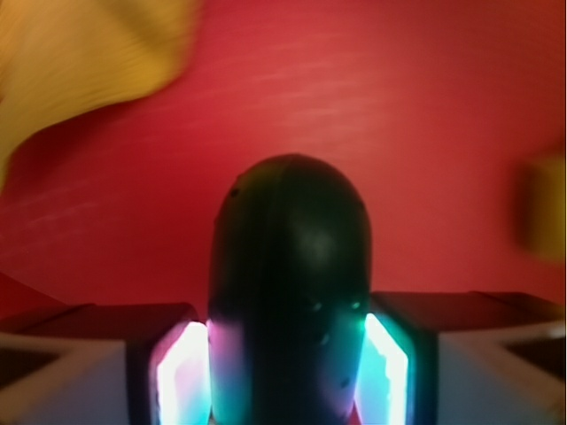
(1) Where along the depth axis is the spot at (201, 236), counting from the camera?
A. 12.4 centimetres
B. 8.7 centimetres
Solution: A
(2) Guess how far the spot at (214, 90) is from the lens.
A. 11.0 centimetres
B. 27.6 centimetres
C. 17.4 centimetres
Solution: A
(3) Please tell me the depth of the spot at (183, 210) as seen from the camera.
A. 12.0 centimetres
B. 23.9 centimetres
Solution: A
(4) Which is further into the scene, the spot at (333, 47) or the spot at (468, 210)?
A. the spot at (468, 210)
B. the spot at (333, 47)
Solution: A
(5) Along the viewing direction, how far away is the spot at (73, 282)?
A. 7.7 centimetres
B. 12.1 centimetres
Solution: B
